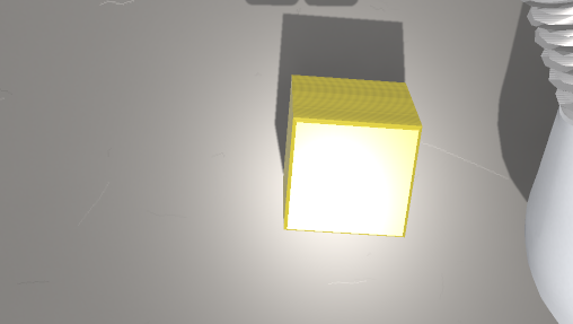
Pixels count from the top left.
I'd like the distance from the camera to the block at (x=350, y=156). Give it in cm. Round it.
Roughly 16 centimeters from the viewpoint.
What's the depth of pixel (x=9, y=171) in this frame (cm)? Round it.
It's about 18 centimeters away.
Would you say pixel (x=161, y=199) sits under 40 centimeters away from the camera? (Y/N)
Y
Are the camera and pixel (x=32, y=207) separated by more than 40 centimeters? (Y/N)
N
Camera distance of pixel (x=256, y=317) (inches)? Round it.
The depth is 8 inches.
